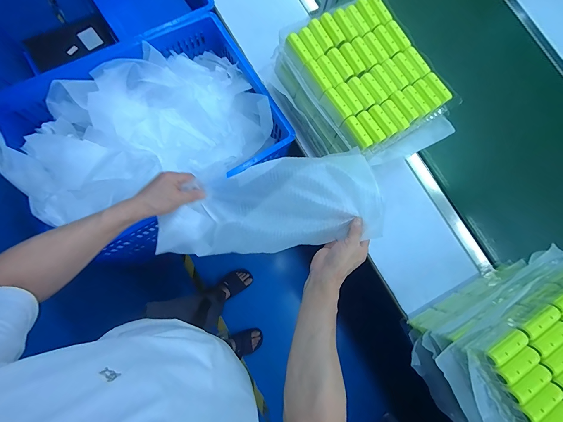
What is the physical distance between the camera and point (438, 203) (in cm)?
81.5

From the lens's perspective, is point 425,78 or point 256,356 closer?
point 425,78

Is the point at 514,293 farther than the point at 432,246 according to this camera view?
No

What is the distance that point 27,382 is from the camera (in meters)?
0.218

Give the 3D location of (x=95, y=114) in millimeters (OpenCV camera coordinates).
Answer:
(-478, -247, 724)

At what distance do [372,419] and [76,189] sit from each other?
1622 millimetres

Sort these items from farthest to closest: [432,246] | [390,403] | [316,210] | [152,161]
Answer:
[390,403], [432,246], [152,161], [316,210]

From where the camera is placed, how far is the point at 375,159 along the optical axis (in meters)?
0.608

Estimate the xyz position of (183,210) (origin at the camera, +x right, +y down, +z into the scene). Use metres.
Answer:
(-0.190, -0.001, 0.548)

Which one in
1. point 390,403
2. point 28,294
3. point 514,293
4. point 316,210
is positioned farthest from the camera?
point 390,403

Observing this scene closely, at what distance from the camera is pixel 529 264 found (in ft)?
2.114

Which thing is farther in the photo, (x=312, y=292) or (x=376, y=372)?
(x=376, y=372)

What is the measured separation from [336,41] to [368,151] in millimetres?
266

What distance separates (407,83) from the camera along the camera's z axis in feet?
2.090

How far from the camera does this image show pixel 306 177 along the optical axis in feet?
1.738

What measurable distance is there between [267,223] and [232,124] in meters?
0.430

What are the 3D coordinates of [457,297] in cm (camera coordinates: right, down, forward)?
(43.1, 21.2, 69.1)

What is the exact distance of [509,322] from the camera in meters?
0.506

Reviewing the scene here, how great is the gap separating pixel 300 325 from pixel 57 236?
1.267 feet

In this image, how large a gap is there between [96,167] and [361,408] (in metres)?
1.666

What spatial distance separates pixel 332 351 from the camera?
0.414 meters

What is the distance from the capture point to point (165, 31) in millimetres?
822

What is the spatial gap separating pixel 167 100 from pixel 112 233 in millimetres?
566
